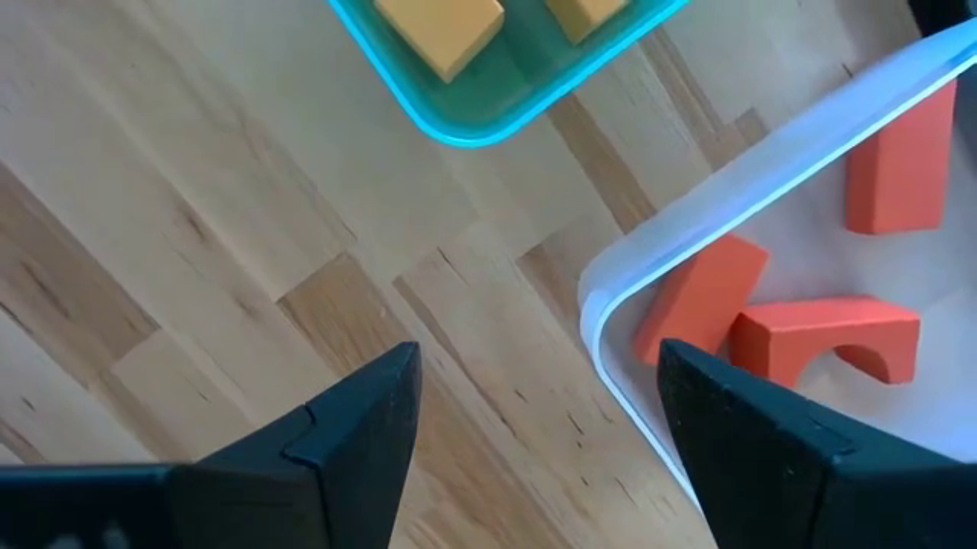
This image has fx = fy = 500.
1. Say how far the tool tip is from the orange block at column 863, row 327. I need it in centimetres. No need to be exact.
15
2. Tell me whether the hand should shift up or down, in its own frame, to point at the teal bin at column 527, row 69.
up
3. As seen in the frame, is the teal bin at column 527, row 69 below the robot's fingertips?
no
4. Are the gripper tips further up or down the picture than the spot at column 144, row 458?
up
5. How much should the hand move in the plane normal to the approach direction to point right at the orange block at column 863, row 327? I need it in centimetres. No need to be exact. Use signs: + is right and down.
(13, 3)
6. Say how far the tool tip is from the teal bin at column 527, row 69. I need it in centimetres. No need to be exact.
13
